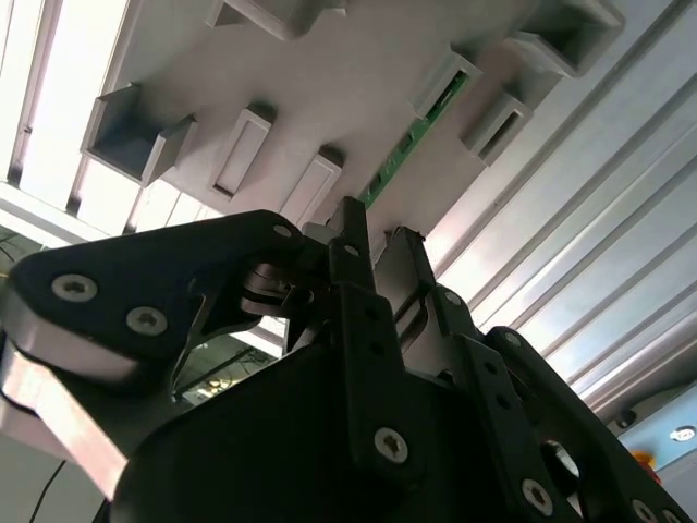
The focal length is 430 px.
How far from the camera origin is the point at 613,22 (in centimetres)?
18.7

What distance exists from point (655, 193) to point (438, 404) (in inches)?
10.38

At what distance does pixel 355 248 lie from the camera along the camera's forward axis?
0.411 ft

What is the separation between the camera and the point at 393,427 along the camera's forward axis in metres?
0.069

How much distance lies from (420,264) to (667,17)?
0.677 feet

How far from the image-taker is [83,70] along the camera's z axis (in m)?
0.248

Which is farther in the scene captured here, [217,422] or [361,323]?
[361,323]

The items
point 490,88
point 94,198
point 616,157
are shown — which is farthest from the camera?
point 94,198

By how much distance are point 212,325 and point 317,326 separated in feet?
0.079

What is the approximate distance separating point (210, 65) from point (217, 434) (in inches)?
8.86

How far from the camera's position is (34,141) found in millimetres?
273

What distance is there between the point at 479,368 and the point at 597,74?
0.220m

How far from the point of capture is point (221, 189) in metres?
0.264

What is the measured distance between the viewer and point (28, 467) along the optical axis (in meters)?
1.430

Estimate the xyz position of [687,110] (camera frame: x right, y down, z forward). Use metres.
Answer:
(0.194, -0.084, 0.243)

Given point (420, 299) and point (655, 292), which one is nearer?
point (420, 299)

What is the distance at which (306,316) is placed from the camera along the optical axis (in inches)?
4.42

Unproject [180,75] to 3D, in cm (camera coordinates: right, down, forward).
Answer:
(-9.3, -10.2, 24.0)

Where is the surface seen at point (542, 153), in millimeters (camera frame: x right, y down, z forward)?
(119, -64, 260)

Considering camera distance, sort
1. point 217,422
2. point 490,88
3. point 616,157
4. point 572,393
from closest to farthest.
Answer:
point 217,422, point 572,393, point 490,88, point 616,157

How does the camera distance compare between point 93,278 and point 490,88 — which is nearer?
point 93,278

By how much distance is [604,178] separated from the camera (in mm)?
266

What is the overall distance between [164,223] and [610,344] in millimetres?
347
